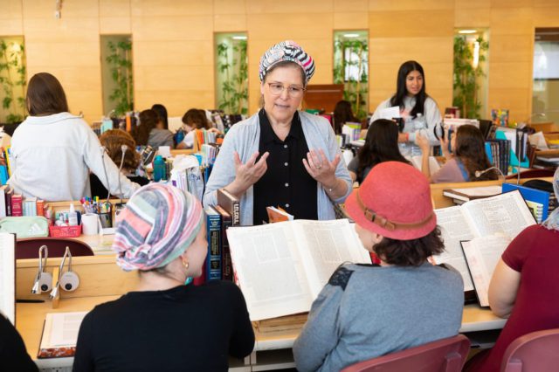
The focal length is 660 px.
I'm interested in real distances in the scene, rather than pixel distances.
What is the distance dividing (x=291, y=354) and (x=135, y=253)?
85 centimetres

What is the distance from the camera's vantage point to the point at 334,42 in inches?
493

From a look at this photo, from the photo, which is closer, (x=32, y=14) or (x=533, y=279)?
(x=533, y=279)

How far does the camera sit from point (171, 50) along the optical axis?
12.6 meters

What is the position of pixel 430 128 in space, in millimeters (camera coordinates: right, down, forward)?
(1288, -489, 5637)

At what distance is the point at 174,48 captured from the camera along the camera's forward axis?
12.6 meters

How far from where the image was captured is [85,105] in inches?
498

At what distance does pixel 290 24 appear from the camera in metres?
12.5

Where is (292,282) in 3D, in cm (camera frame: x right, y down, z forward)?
(4, 33, 224)

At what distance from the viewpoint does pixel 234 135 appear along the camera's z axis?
2846 millimetres

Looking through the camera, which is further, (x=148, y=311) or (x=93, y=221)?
(x=93, y=221)

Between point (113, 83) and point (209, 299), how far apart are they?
1181 centimetres

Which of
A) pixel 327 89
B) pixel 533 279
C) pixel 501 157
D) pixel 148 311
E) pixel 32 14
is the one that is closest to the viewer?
pixel 148 311

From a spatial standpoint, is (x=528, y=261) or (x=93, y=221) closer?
(x=528, y=261)

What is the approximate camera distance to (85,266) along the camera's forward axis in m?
2.47

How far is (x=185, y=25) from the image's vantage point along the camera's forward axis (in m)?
12.6

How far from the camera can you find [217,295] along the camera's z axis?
5.58 ft

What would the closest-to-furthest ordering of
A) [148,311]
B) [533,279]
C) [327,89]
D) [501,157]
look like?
[148,311], [533,279], [501,157], [327,89]

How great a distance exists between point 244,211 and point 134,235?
127cm

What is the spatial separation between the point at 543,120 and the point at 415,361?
41.3 feet

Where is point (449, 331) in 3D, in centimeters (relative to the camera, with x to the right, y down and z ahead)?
(47, 40, 183)

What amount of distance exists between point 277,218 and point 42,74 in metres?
2.12

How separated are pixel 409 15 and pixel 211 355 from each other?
1167 centimetres
